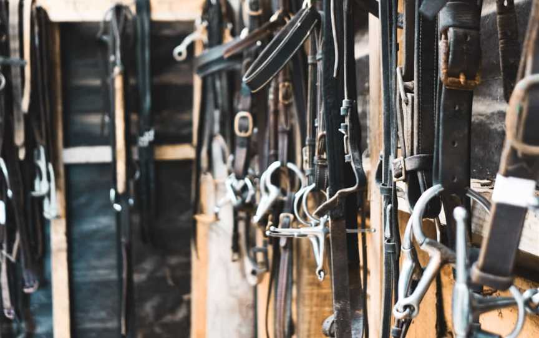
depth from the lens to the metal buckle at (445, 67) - 79.6 centimeters
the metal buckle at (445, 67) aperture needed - 3.9 centimeters
